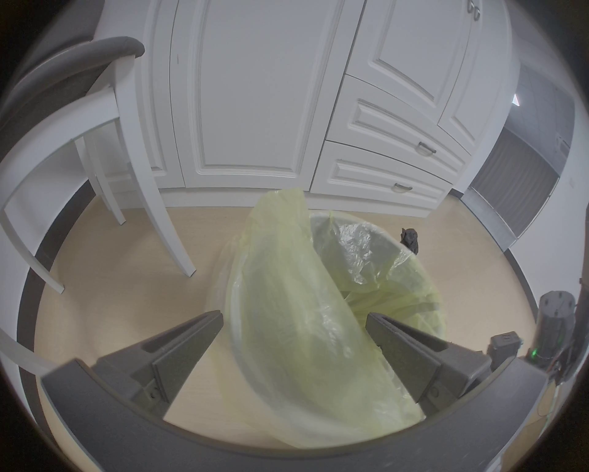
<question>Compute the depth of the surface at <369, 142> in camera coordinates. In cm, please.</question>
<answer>approximately 41.1cm</answer>
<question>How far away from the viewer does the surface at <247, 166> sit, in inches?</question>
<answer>approximately 16.7in</answer>
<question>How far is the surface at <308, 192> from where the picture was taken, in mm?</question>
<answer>approximately 541mm</answer>
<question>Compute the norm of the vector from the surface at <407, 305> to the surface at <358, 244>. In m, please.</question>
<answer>approximately 0.103m</answer>
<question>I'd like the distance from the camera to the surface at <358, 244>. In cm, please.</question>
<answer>approximately 20.7cm</answer>
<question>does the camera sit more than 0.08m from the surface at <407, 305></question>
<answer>yes</answer>
